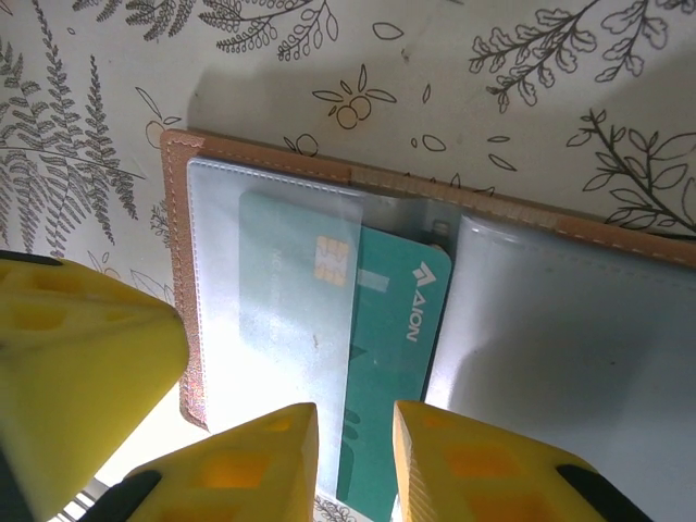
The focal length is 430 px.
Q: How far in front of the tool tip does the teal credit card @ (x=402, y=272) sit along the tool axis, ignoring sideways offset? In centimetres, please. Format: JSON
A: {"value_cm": 1.1}
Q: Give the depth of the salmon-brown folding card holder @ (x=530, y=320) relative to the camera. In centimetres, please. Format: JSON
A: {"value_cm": 8.3}
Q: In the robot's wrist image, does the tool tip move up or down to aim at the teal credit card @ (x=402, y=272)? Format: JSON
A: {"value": "up"}
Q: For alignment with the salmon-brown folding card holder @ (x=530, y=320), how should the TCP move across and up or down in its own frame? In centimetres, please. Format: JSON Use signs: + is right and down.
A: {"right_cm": 3.4, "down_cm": -2.6}
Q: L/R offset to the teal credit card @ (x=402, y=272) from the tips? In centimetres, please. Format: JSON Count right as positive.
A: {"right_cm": 1.0}
